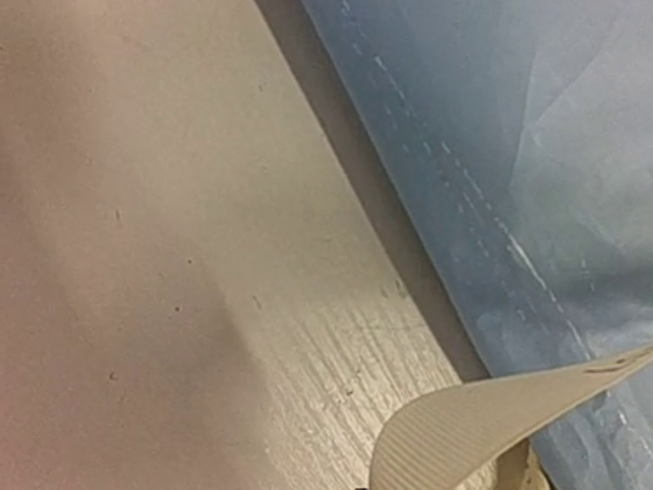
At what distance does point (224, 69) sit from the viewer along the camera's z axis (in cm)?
15.1

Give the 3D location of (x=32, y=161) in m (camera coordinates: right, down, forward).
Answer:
(-0.076, -0.020, 0.141)

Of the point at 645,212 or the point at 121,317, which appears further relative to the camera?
the point at 121,317

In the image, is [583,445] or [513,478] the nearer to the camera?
[583,445]

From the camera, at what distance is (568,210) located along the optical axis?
0.116 meters

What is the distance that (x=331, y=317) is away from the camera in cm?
15.5

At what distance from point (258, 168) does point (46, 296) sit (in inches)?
2.53

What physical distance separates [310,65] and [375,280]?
60 millimetres

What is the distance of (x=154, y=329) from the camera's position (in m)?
0.146

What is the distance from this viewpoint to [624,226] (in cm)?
11.8

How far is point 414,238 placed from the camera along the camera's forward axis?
16.0 cm

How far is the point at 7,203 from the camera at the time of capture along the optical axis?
5.48 inches

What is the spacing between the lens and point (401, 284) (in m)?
0.159

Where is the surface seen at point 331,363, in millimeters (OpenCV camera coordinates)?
(1, 31, 154)

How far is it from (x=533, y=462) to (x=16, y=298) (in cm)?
14.6

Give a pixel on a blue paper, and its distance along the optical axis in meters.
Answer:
(582, 65), 0.110 meters

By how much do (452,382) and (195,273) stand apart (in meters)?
0.076
